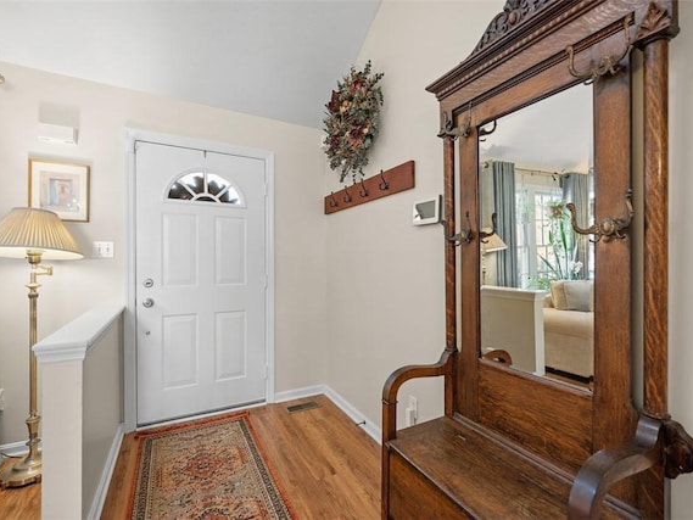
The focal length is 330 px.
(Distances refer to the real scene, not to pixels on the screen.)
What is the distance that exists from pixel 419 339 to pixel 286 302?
139 centimetres

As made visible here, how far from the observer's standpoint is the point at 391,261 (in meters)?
2.02

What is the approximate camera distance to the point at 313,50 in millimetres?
2353

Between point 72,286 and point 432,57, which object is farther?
point 72,286

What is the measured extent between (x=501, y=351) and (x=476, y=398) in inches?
8.0

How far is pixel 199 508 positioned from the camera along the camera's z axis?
1.59 metres

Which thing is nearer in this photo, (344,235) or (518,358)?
(518,358)

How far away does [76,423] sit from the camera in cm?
125

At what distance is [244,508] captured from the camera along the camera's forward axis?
1.59 meters

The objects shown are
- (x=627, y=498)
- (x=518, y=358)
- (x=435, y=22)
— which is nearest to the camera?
(x=627, y=498)

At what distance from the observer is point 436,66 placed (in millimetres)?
1675

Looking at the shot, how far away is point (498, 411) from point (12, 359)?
8.95ft

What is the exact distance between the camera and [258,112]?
8.81ft

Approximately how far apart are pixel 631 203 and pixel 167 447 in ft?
8.57

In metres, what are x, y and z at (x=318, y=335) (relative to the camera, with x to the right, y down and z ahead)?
(-0.25, 0.68, 2.94)

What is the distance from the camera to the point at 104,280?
224 centimetres

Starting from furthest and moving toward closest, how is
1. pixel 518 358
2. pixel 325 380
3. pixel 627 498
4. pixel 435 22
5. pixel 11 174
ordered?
pixel 325 380, pixel 11 174, pixel 435 22, pixel 518 358, pixel 627 498

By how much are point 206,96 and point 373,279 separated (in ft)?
6.09

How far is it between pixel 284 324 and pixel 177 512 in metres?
1.44

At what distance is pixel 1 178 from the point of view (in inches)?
78.5

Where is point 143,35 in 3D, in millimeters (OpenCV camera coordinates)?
(-1262, -1390, 2039)

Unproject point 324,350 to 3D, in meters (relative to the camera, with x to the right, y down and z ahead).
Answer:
(-0.20, 0.81, 2.96)
